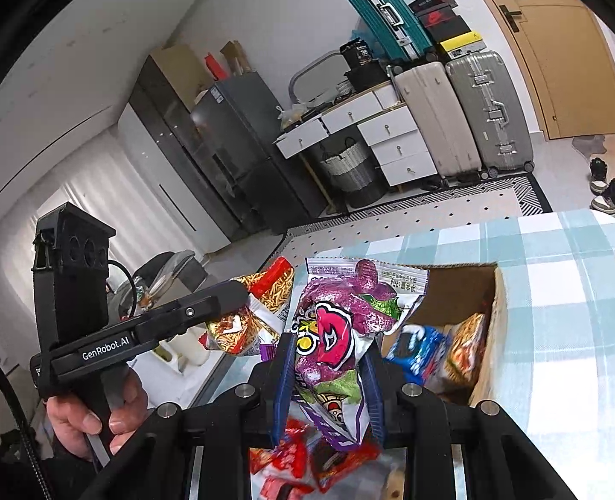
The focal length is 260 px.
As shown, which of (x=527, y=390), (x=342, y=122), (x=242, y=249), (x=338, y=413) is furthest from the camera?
(x=242, y=249)

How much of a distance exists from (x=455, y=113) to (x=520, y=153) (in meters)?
0.49

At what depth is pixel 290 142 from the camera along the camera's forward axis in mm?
1993

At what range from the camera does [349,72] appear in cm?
151.0

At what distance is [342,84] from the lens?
1736 millimetres

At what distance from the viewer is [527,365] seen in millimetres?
198

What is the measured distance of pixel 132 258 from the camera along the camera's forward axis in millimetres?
3029

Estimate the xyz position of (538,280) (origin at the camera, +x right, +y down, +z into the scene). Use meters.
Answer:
(0.329, 0.034, 0.265)

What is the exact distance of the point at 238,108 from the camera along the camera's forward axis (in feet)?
6.44

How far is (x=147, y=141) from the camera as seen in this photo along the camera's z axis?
2.79 metres

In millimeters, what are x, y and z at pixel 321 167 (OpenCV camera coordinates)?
(115, -720, 2206)

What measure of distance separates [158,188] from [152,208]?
0.30 metres

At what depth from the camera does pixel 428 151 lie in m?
1.57

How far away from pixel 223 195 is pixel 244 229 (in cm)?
49.6

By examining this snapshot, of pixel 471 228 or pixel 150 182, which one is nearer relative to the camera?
pixel 471 228

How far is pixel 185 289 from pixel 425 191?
1.76 m

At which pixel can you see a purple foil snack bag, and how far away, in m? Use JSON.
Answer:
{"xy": [336, 323], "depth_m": 0.112}

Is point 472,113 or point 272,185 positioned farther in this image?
point 272,185
